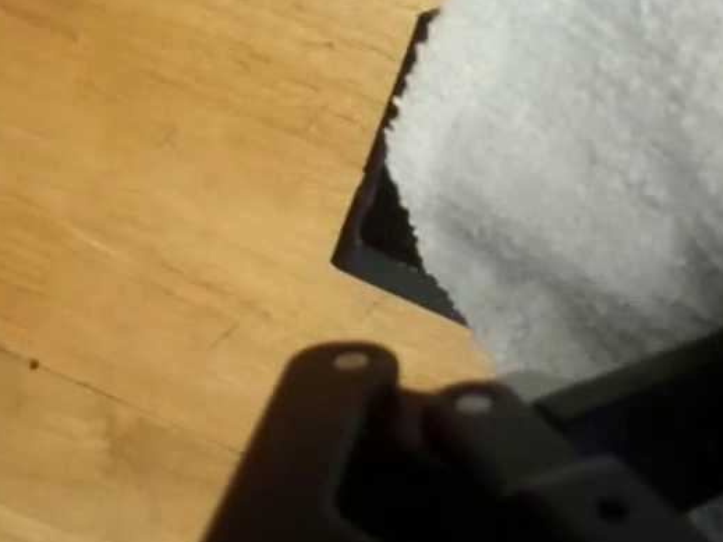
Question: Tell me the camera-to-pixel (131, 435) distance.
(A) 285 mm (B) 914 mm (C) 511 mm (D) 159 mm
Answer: C

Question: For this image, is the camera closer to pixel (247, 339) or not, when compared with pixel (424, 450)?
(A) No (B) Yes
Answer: A

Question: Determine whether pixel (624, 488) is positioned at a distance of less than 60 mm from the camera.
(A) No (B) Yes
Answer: A

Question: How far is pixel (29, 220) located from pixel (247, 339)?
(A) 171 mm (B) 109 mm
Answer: B

